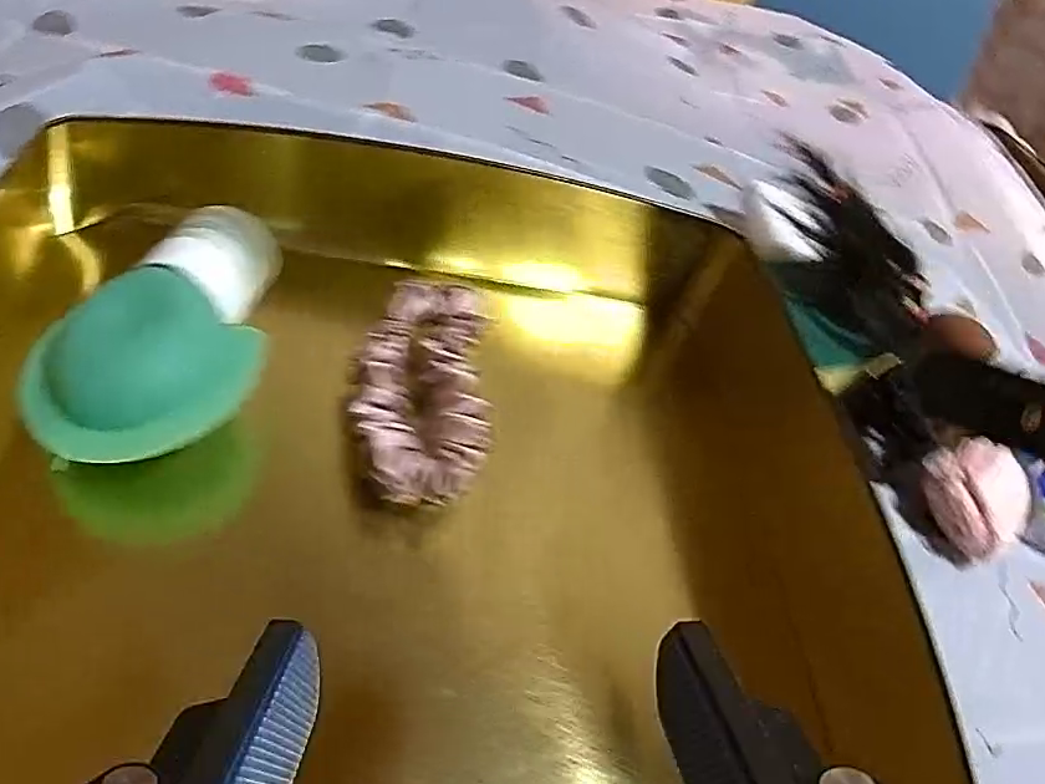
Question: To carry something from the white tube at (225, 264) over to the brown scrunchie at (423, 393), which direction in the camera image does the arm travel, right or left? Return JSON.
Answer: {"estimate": "right"}

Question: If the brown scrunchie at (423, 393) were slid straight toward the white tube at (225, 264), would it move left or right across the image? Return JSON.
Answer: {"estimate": "left"}

